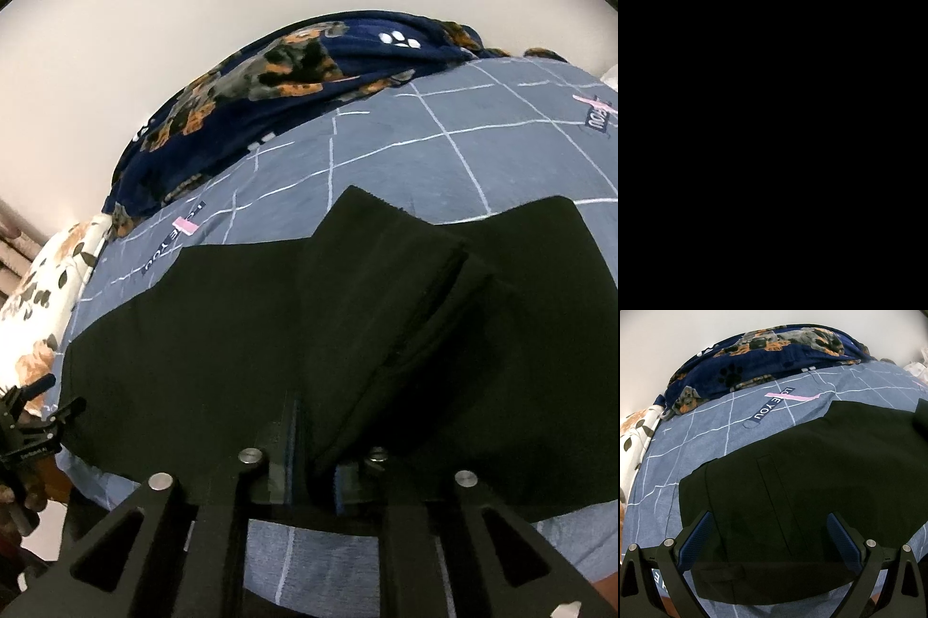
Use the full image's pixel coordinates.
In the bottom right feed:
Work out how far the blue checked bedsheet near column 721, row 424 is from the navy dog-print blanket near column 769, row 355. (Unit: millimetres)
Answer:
Approximately 242 millimetres.
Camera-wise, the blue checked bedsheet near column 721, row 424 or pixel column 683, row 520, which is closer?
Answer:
Pixel column 683, row 520 is closest.
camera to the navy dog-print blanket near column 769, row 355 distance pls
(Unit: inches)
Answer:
It's 12.8 inches away.
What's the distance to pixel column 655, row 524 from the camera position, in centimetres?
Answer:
Approximately 17.4 centimetres.
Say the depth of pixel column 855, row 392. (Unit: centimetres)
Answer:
27.3 centimetres from the camera.
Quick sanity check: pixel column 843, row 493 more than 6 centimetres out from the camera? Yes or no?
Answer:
yes
